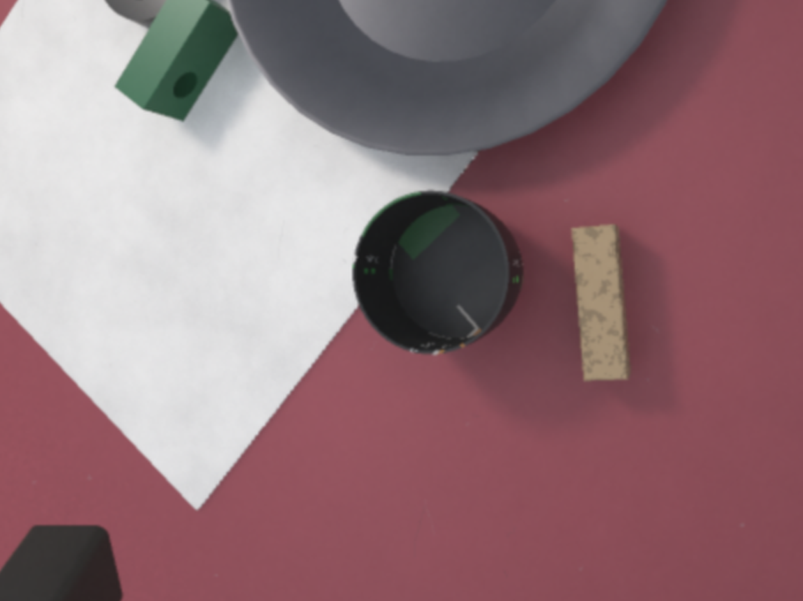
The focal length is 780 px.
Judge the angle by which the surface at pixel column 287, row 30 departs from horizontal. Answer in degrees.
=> 26
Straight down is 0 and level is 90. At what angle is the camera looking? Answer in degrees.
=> 20
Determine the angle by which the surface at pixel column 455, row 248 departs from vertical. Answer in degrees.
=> 90
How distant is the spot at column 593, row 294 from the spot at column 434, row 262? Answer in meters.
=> 0.08
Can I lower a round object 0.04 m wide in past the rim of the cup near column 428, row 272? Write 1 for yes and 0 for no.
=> 1
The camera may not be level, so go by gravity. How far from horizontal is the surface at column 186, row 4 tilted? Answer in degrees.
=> 0
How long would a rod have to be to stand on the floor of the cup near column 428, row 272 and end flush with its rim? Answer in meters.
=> 0.04
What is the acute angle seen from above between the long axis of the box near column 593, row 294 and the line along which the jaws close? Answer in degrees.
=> 86
